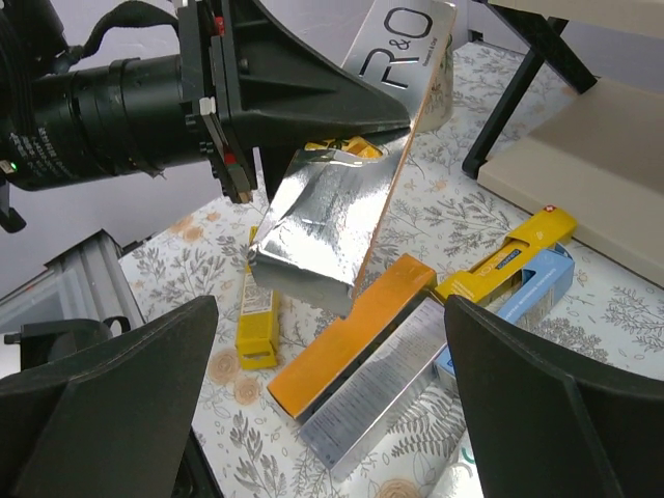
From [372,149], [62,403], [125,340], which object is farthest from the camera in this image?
[372,149]

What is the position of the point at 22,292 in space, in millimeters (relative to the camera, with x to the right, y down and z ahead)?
(-446, 55, 579)

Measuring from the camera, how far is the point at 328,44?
24.81 inches

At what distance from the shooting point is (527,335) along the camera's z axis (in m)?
0.103

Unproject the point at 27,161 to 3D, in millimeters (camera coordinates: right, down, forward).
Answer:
(-152, -46, 201)

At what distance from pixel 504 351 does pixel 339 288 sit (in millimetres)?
76

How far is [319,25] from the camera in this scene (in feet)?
1.986

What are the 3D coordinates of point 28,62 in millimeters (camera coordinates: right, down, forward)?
(-138, -86, 183)

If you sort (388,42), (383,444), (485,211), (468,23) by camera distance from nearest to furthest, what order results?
(388,42)
(383,444)
(485,211)
(468,23)

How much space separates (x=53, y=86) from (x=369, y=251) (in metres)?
0.172

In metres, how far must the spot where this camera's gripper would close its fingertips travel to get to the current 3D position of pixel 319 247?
0.026

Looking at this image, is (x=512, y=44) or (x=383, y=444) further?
(x=512, y=44)

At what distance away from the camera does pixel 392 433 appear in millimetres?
351

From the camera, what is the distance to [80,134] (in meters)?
0.197

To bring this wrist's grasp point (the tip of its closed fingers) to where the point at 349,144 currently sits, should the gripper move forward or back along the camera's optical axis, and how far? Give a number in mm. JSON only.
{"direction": "forward", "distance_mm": 39}

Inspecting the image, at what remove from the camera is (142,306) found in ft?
1.666

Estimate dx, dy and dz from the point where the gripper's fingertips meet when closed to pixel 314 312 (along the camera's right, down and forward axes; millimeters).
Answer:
(-18, 45, 296)

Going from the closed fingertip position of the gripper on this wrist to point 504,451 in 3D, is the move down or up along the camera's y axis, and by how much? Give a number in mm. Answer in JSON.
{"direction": "down", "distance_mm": 28}

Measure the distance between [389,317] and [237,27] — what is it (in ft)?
0.853

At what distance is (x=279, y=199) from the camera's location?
17.3 cm

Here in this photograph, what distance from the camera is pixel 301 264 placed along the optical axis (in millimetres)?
160

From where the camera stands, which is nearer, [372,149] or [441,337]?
[372,149]

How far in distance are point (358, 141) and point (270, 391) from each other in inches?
9.51

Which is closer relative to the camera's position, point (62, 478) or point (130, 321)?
point (62, 478)

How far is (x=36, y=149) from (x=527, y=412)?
0.234 m

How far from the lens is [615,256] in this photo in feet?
1.294

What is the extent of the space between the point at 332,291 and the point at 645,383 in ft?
0.355
